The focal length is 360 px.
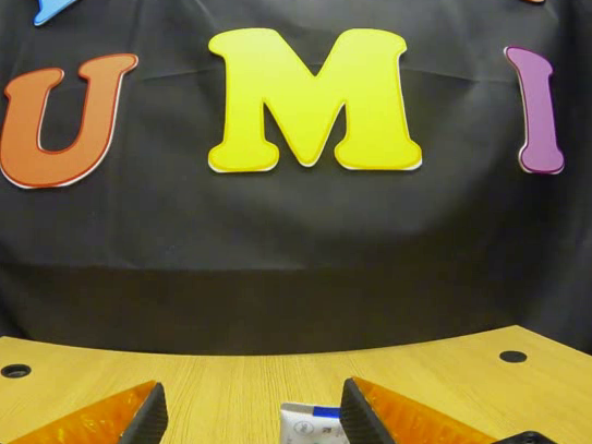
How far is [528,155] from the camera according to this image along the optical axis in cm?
54.1

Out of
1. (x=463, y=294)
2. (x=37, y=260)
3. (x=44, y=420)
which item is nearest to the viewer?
(x=44, y=420)

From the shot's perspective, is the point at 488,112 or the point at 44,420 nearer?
the point at 44,420

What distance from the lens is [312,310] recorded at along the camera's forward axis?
52.5 centimetres

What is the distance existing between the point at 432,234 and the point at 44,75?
2.607 feet

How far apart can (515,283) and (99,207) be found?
750 millimetres

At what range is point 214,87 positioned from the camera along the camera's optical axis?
528 millimetres

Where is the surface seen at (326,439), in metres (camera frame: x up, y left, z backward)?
(-0.119, -0.018, -0.139)

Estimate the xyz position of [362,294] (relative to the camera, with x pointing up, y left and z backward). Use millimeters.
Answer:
(-127, -107, -533)

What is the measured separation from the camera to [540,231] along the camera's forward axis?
0.56 meters

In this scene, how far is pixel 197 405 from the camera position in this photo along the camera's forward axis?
353 millimetres

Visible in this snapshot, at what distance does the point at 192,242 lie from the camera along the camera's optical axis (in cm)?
50.3

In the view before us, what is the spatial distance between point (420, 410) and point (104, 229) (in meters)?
0.52

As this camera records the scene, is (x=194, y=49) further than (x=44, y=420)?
Yes

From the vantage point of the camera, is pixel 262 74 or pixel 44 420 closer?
pixel 44 420

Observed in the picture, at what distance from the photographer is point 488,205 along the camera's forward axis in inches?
21.84

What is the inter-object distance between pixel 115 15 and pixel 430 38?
632 mm

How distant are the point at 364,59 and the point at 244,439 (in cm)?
65.5

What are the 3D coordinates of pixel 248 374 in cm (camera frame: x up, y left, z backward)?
(-24.6, 6.4, -44.8)

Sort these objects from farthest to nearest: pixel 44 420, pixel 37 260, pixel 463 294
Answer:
1. pixel 463 294
2. pixel 37 260
3. pixel 44 420

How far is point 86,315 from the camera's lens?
1.579 ft

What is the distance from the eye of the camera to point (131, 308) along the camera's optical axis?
491 millimetres

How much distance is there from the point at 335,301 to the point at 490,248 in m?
0.30
